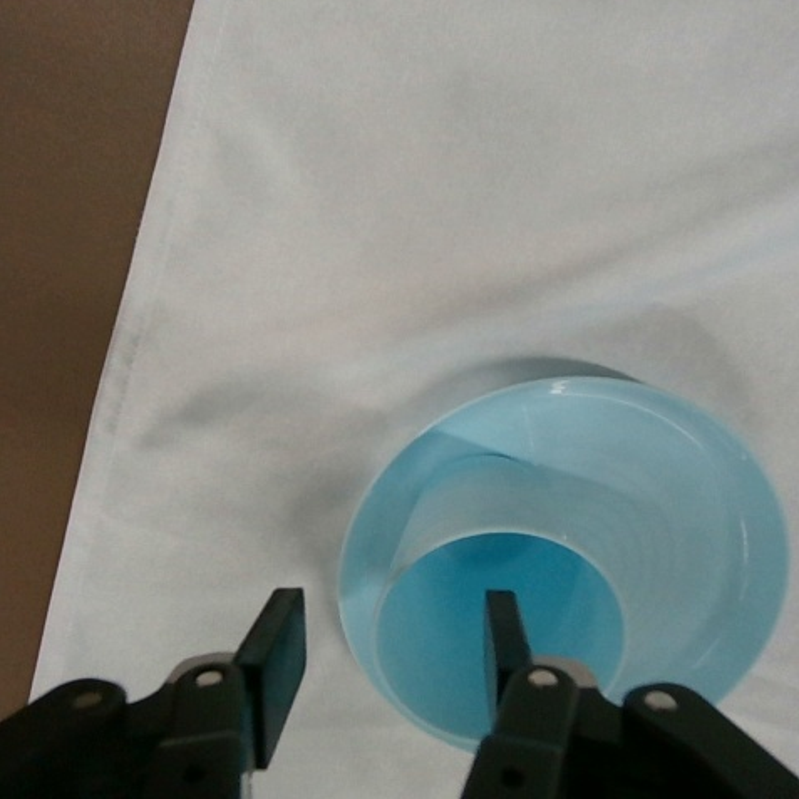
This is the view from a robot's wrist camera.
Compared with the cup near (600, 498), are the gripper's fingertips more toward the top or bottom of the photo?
bottom

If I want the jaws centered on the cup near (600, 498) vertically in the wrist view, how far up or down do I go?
1.4 centimeters up

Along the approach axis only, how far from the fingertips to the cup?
10.5 centimeters

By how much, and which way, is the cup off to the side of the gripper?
7.9 centimeters to the right

